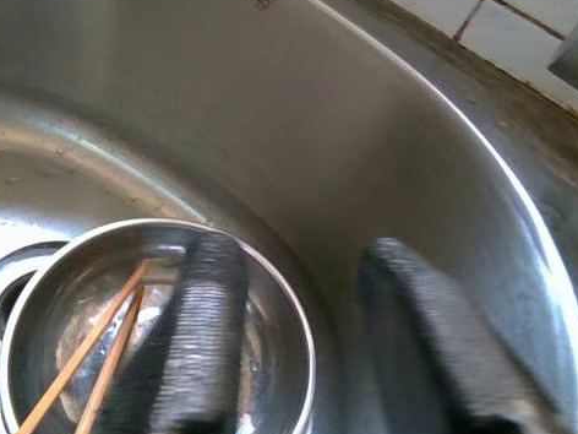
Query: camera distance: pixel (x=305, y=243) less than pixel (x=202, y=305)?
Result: No
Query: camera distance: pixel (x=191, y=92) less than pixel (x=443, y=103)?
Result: No
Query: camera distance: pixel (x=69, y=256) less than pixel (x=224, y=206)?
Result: Yes
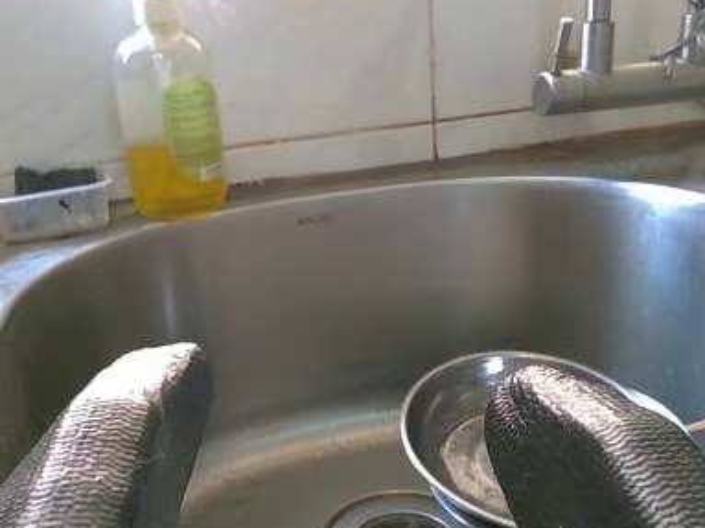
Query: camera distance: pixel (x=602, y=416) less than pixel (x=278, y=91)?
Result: Yes
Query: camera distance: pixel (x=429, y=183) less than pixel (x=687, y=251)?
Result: No
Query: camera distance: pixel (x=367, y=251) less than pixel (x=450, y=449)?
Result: No
